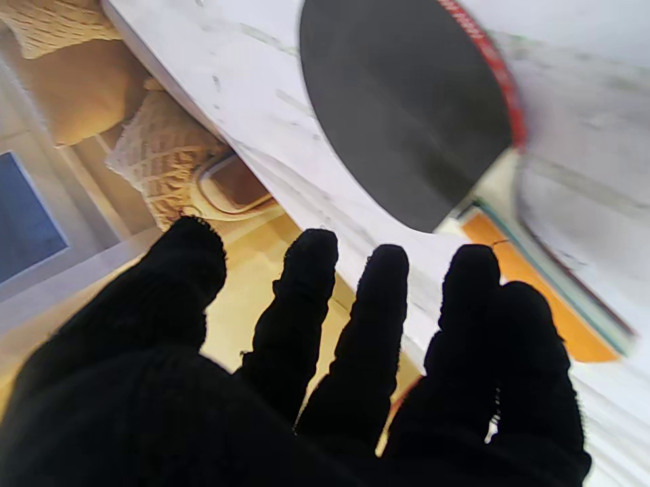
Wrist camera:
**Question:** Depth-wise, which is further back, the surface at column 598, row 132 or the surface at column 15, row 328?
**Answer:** The surface at column 15, row 328 lies farther out.

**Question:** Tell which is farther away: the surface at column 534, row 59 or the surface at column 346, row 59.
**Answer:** I think the surface at column 346, row 59.

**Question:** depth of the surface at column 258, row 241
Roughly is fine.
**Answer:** I'd estimate 56 cm.

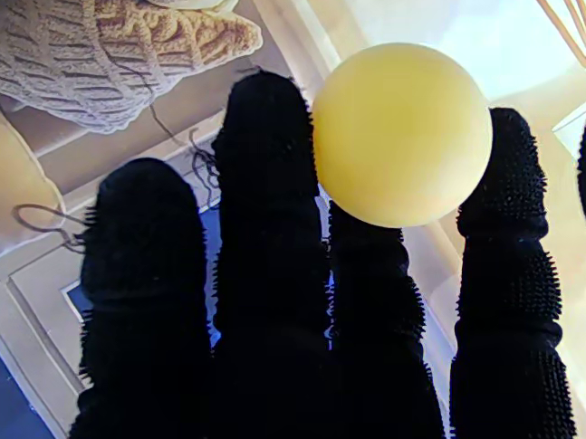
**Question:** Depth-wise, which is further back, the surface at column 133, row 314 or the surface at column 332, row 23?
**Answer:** The surface at column 332, row 23 lies farther out.

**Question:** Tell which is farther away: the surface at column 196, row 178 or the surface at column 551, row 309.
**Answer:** I think the surface at column 196, row 178.

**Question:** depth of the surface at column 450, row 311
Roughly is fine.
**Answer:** I'd estimate 53 cm.

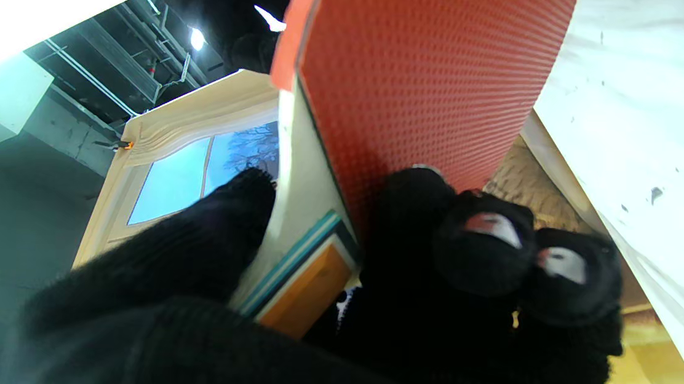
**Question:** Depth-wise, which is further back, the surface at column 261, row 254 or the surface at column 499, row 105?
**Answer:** The surface at column 499, row 105 lies farther out.

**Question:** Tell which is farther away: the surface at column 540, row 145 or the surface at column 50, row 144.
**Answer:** I think the surface at column 50, row 144.

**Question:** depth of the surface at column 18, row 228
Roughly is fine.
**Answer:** I'd estimate 227 cm.

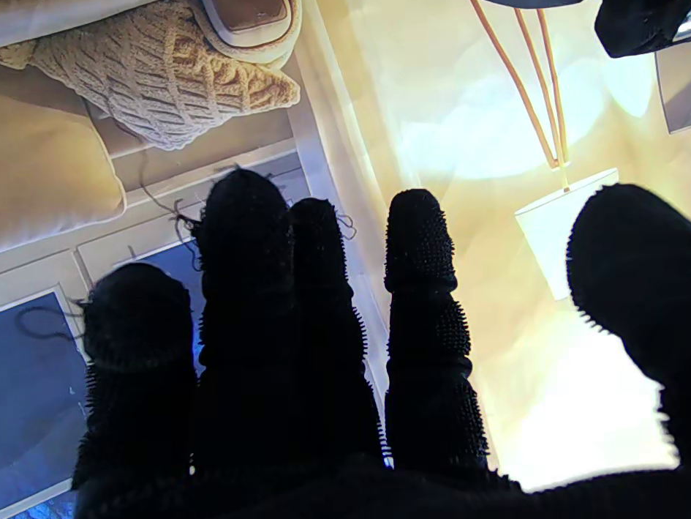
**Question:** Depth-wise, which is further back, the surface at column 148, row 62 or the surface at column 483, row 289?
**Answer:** The surface at column 483, row 289 lies farther out.

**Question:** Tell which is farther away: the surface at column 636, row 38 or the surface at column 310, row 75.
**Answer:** I think the surface at column 310, row 75.

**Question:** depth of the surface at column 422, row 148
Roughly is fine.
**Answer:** I'd estimate 57 cm.

